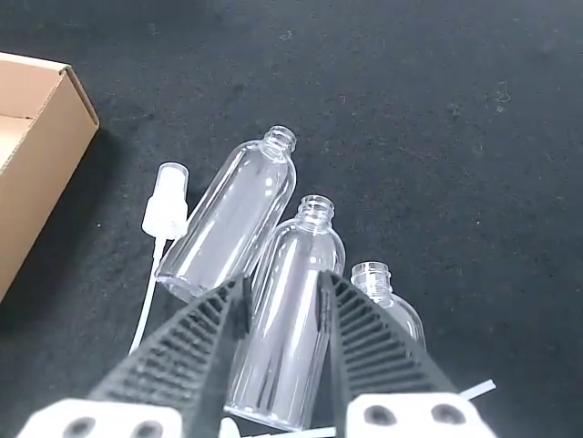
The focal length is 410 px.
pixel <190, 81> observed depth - 26.8 cm
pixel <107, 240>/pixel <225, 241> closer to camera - pixel <225, 241>
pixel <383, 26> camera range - 28.3 cm
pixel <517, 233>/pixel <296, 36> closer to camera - pixel <517, 233>
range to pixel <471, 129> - 24.7 cm
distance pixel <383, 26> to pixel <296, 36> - 6.0 cm
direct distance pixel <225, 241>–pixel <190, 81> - 12.8 cm
